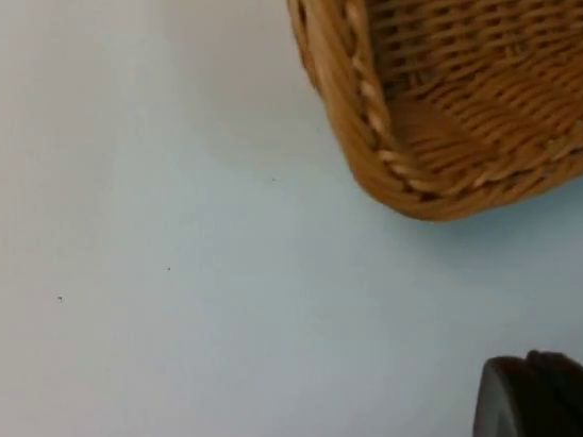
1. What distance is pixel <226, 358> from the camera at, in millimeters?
Estimated at 240 millimeters.
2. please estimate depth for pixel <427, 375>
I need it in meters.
It's roughly 0.285 meters from the lens.
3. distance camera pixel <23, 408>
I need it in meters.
Depth: 0.215 meters.
